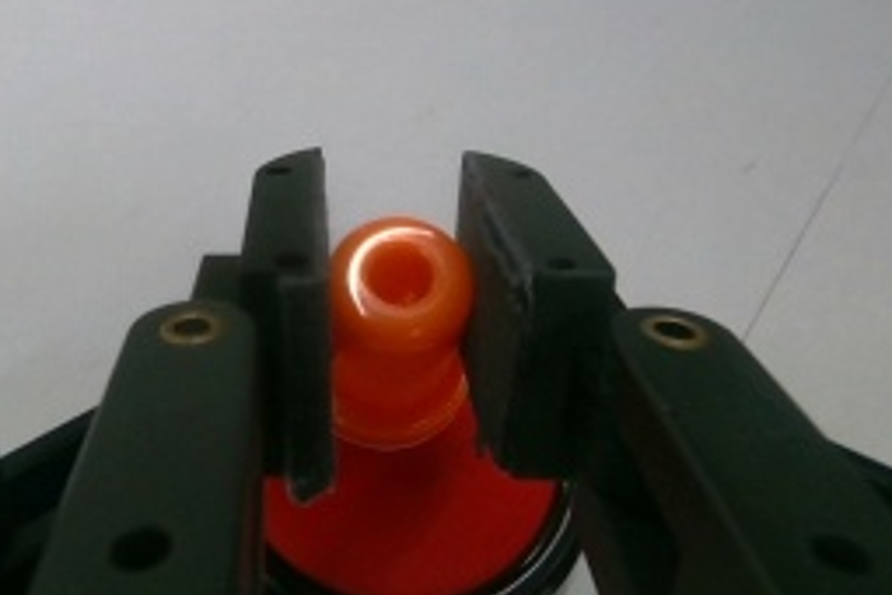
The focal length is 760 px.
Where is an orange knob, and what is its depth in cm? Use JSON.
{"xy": [397, 278], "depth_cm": 10.1}
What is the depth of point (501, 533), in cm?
11.6
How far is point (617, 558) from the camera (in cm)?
7.3
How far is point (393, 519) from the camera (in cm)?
11.7
